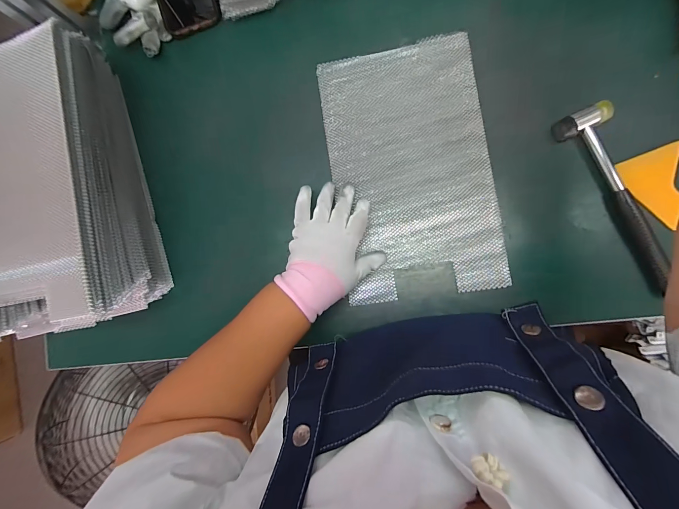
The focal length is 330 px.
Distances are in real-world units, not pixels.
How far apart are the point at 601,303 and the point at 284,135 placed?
0.477 m

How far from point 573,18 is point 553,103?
0.105m

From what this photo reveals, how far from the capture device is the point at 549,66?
0.451 meters

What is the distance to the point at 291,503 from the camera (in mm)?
196

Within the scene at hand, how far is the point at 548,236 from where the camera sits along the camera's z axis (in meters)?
0.475

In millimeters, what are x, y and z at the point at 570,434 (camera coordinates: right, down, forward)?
(129, 100, 181)

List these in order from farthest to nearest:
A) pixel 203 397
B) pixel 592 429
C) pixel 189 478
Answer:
1. pixel 203 397
2. pixel 189 478
3. pixel 592 429

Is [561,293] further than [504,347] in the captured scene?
Yes

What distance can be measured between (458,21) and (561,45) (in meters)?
0.142

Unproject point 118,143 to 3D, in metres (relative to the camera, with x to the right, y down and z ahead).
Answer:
(-0.296, -0.149, 0.435)

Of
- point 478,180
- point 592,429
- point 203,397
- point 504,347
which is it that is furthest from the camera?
point 478,180

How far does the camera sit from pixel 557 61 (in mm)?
447

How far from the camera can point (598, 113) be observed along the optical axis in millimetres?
378

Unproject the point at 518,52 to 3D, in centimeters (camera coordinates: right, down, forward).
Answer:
(25.4, -28.7, 46.1)

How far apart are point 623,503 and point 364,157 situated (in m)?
0.387

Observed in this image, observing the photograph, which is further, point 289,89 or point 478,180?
point 289,89

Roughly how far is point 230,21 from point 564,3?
0.456m

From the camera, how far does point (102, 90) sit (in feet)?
1.421

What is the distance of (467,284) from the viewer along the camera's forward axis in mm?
407

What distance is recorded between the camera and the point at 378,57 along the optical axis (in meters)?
0.438

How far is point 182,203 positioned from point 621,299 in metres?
0.587

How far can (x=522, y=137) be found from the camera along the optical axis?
0.485 metres

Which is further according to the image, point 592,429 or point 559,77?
point 559,77
